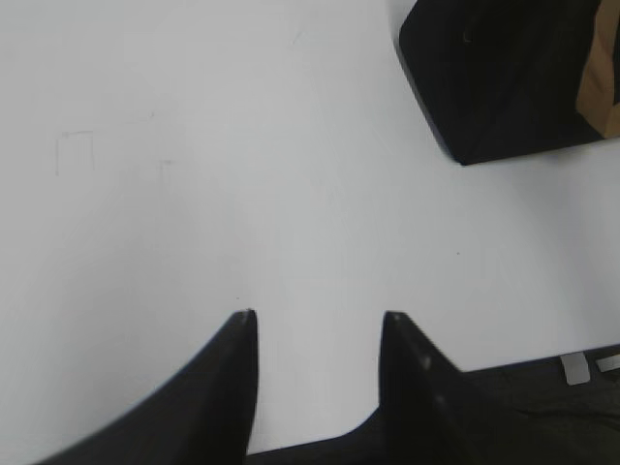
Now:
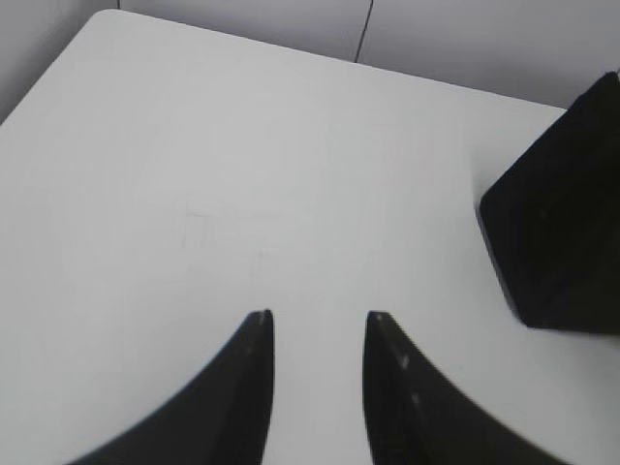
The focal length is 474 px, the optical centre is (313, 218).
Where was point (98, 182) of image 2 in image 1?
out of view
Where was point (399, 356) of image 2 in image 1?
on the gripper
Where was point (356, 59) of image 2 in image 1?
out of view
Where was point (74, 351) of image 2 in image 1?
out of view
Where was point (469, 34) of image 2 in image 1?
out of view
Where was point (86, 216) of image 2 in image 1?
out of view
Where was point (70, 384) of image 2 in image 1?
out of view
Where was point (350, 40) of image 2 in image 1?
out of view
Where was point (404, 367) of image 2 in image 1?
on the gripper
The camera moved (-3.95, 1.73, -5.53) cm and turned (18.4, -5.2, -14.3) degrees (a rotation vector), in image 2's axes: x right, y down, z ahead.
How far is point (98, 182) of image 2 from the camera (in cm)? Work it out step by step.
Match in image 1: out of view, so can't triangulate
Depth ≈ 40.7 cm
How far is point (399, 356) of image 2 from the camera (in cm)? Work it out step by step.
Match in image 1: it moves with the camera, so can't triangulate
Depth ≈ 9.4 cm
